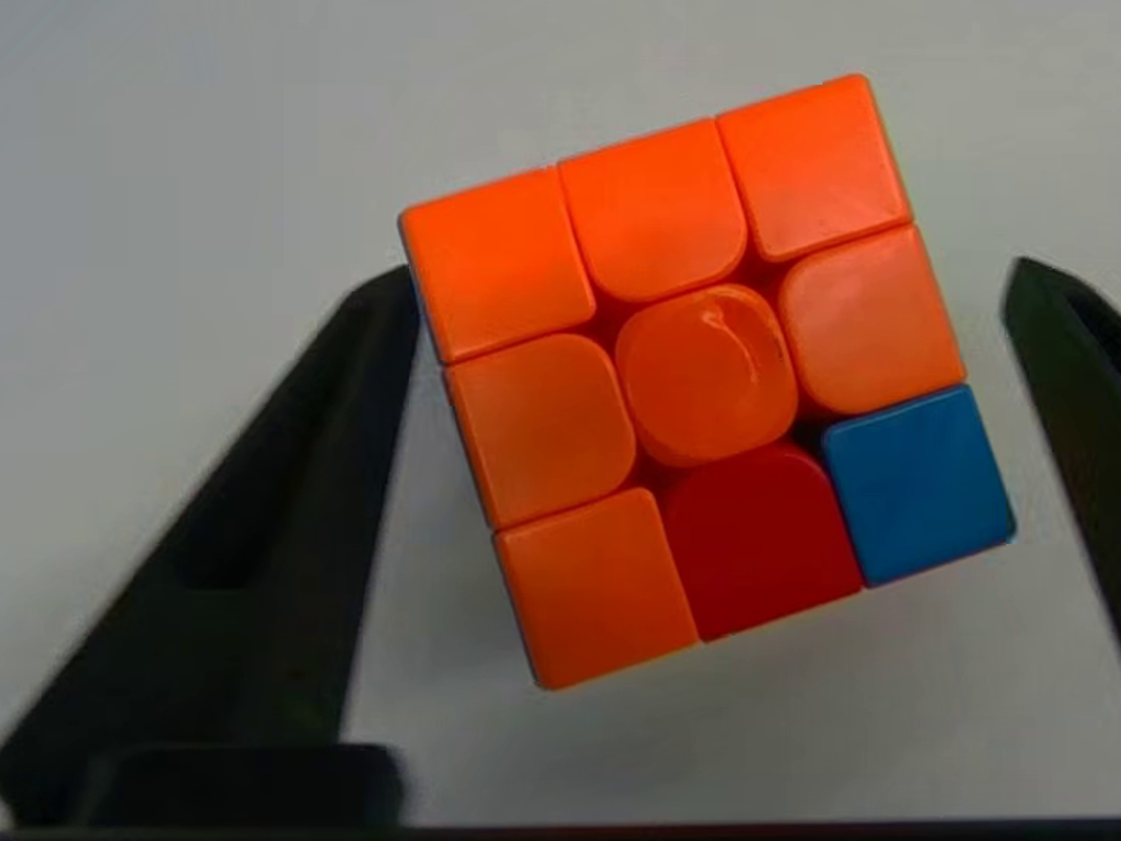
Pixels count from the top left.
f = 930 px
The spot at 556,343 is 6 centimetres above the tabletop.
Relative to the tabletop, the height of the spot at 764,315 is 6 centimetres.
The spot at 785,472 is 6 centimetres above the tabletop.
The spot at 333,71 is 0 centimetres above the tabletop.
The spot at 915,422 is 6 centimetres above the tabletop.
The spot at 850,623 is 0 centimetres above the tabletop.
